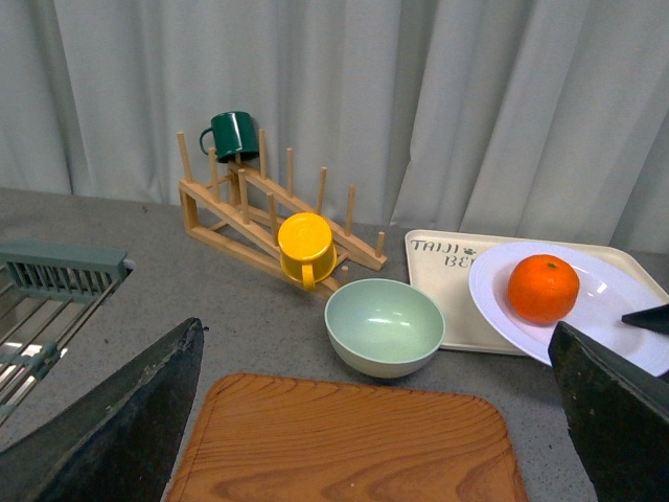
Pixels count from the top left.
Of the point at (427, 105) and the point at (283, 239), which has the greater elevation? the point at (427, 105)
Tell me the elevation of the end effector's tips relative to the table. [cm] 30.2 centimeters
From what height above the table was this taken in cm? 37.3 centimeters
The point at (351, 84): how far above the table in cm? 23.9 centimeters
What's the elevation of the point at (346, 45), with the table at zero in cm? 29.3 centimeters
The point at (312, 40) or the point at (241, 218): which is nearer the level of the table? the point at (241, 218)
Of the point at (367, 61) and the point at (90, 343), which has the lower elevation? the point at (90, 343)
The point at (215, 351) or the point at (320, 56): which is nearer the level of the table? the point at (215, 351)
